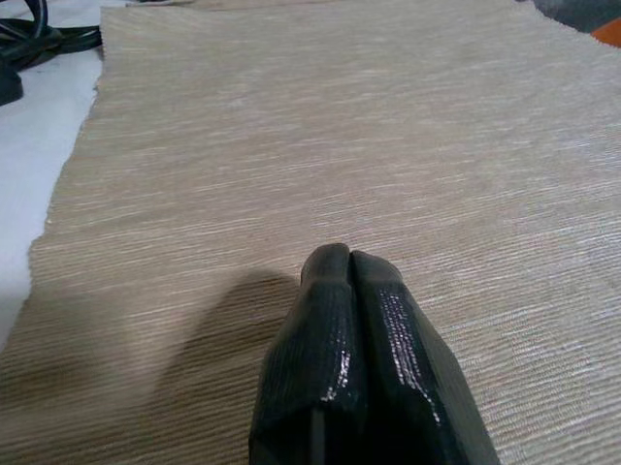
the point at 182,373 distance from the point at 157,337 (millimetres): 14
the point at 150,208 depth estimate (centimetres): 15.9
